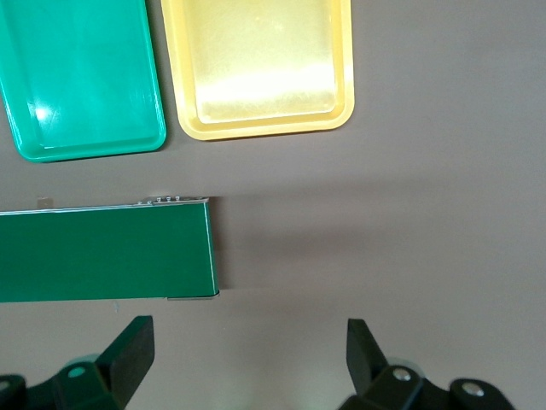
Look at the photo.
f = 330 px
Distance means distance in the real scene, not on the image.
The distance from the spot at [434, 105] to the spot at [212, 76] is 34cm.
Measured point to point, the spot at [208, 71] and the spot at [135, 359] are 47cm apart.
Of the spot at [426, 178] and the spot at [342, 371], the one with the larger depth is the spot at [342, 371].
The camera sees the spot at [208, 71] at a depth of 51cm.
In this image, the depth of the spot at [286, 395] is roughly 63cm.
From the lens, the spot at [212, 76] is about 51cm away.
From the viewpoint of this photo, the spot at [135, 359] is 13cm away.
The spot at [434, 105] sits 50cm from the camera.
